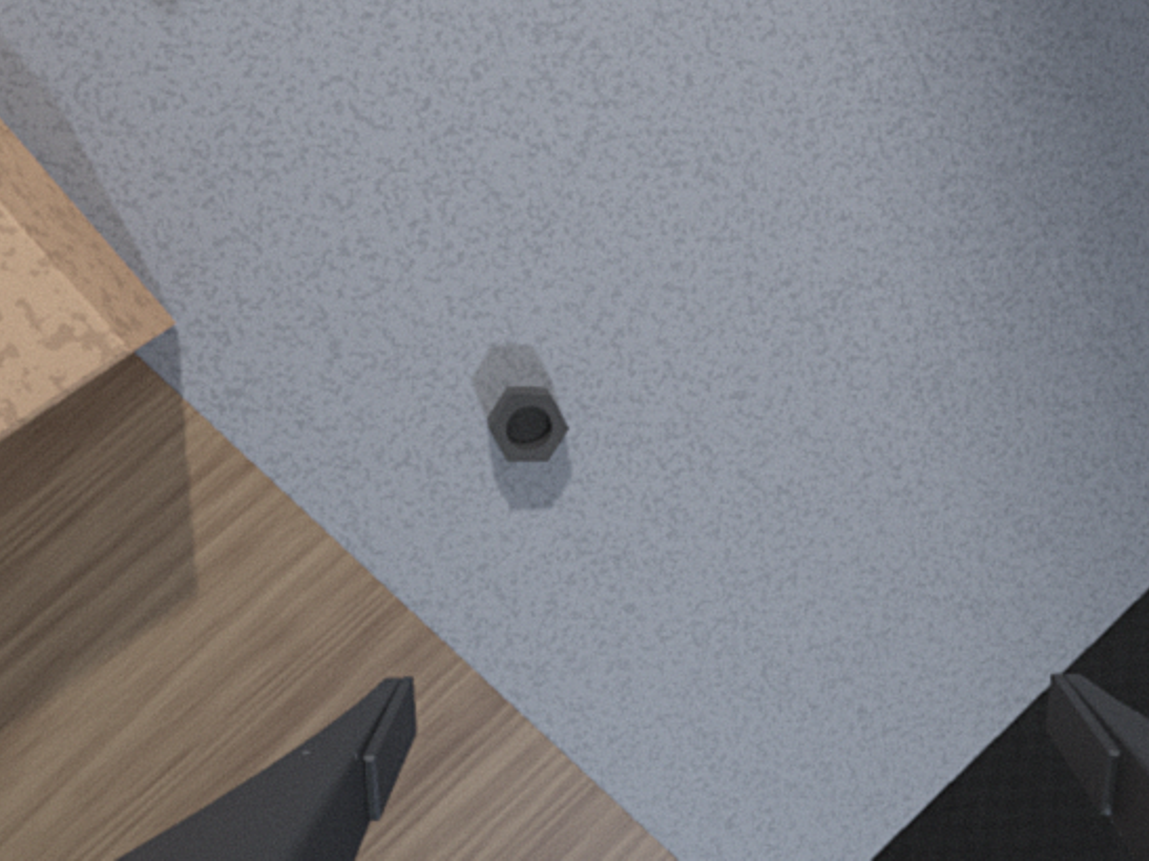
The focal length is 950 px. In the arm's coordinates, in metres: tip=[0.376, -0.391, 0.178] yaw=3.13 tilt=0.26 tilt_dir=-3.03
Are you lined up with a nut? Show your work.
Nut: pixel (538, 444)
Spot straight below the gripper: (605, 493)
Offset right in the image ≈ -0.016 m
Offset up in the image ≈ 0.016 m
Image right, in the arm's axes = (cos(yaw), sin(yaw)) = (cos(3.13), sin(3.13)) = (-1.000, 0.012)
Image up, in the arm's axes = (-sin(yaw), cos(yaw)) = (-0.012, -1.000)
Move = offset right * image right + offset up * image up = -0.016 * (-1.000, 0.012) + 0.016 * (-0.012, -1.000) = (0.016, -0.016) m
New position = tip + move = (0.376, -0.391) + (0.016, -0.016) = (0.392, -0.407) m
Distance to move = sqrt(0.016^2 + (-0.016)^2) = 0.023 m
Lined up (within 0.02 m)? 0.023 >= 0.02, so no
